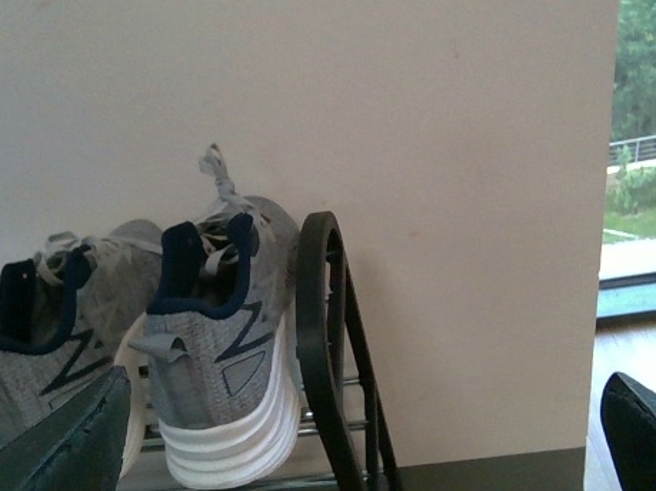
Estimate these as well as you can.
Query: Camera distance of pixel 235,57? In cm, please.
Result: 47.2 cm
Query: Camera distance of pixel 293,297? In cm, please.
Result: 40.7 cm
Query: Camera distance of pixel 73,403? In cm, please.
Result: 8.5 cm
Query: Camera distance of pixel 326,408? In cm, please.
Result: 35.6 cm
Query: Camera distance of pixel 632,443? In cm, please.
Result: 9.0 cm
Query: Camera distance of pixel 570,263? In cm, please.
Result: 58.0 cm
